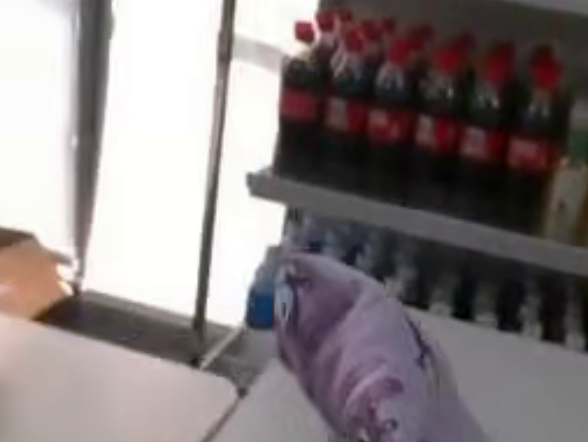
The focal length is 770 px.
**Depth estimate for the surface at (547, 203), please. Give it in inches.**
44.5

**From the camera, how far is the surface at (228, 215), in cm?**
176.6

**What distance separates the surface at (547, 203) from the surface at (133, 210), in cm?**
125.3

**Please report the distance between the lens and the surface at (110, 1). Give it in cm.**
196.6

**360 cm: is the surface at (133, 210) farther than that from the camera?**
no

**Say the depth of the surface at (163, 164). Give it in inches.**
80.0

